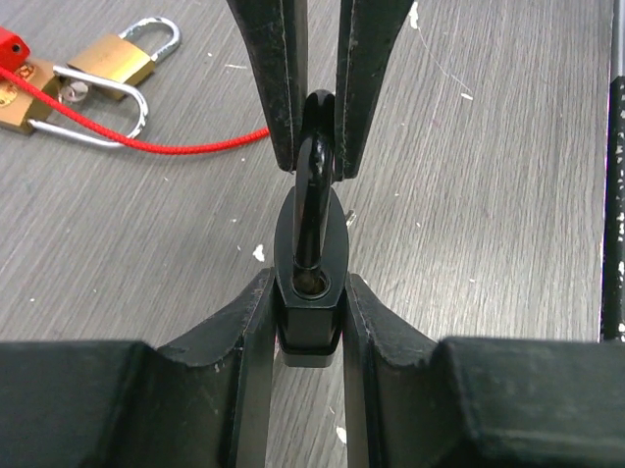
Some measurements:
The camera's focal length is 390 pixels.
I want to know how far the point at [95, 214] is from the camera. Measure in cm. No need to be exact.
24 centimeters

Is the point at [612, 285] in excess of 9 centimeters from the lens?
Yep

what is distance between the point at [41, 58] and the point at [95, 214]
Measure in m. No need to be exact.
0.16 meters

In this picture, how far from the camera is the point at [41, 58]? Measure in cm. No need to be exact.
30 centimeters

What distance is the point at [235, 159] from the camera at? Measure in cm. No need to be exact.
25 centimeters

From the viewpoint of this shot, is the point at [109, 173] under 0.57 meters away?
Yep

